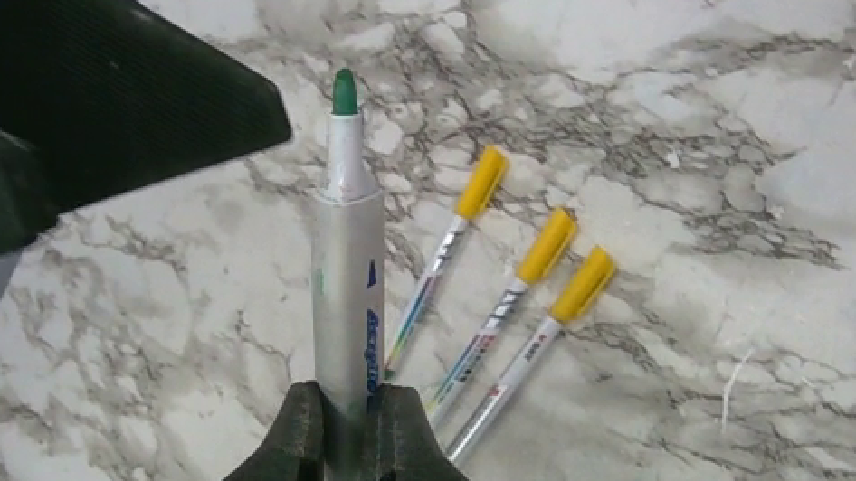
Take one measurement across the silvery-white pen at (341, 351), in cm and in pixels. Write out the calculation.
Actual span ≈ 1.1 cm
Opposite edges: (313, 351), (378, 353)
Apparent span = √((378 − 313)² + (353 − 351)²) = 65 px
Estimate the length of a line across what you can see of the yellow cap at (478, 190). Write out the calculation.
Actual span ≈ 4.0 cm
Opposite edges: (465, 217), (498, 151)
Apparent span = √((498 − 465)² + (217 − 151)²) = 74 px
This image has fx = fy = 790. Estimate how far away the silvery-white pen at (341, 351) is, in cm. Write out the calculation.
Distance = focal length × actual span ÷ apparent span = 790 × 1.1 ÷ 65 = 13.4 cm
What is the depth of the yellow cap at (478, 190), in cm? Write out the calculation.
Distance = focal length × actual span ÷ apparent span = 790 × 4.0 ÷ 74 = 42.7 cm
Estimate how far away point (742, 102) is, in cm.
37.3
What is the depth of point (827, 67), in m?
0.357
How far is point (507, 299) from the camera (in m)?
0.406
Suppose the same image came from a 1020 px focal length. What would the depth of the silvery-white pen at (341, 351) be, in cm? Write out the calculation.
Distance = focal length × actual span ÷ apparent span = 1020 × 1.1 ÷ 65 = 17.3 cm
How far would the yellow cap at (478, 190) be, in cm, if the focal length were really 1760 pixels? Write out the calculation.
Distance = focal length × actual span ÷ apparent span = 1760 × 4.0 ÷ 74 = 95.1 cm
